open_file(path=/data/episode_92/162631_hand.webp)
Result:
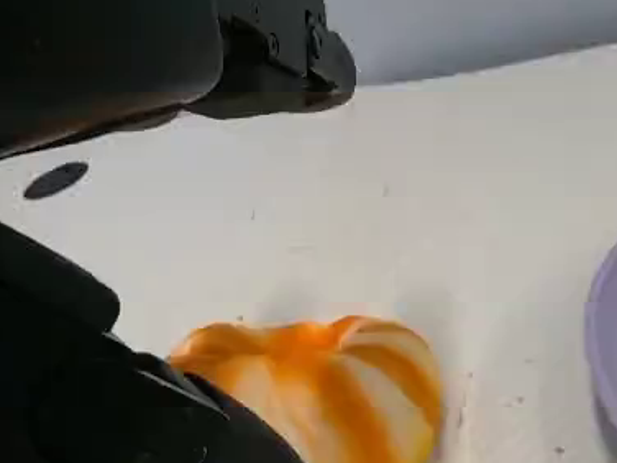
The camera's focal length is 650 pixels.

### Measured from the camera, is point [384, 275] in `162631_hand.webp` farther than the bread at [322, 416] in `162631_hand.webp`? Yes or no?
Yes.

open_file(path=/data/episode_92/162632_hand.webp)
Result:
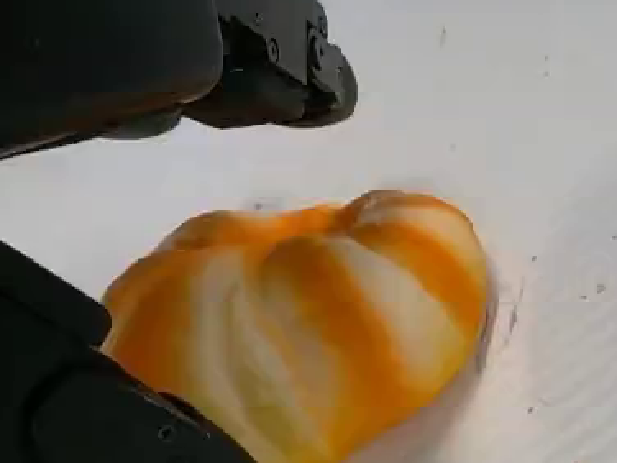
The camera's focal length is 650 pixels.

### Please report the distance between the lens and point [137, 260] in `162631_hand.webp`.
It's about 38.0 cm away.

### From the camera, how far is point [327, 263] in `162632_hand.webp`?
It's roughly 14.9 cm from the lens.

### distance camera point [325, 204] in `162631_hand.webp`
That's 37.1 cm.

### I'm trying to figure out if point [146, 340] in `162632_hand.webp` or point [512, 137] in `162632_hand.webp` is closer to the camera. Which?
Point [146, 340] in `162632_hand.webp` is nearer the lens.

